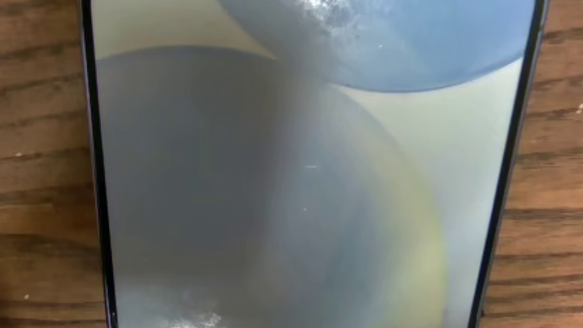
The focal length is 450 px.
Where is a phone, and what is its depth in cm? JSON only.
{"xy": [306, 94], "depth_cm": 7.6}
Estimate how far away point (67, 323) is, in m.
0.10
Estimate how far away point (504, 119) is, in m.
0.08
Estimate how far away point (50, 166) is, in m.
0.09
